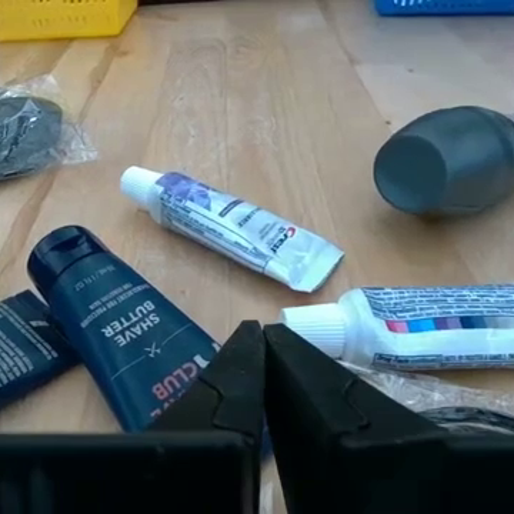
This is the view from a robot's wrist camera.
From the wrist camera's view, if the gripper slides left, is it moving away from or toward the grey bottle @ (x=463, y=157)?
=> Away from
Shifting the gripper to the camera's right: is that moving closer to the grey bottle @ (x=463, y=157)?
=> Yes
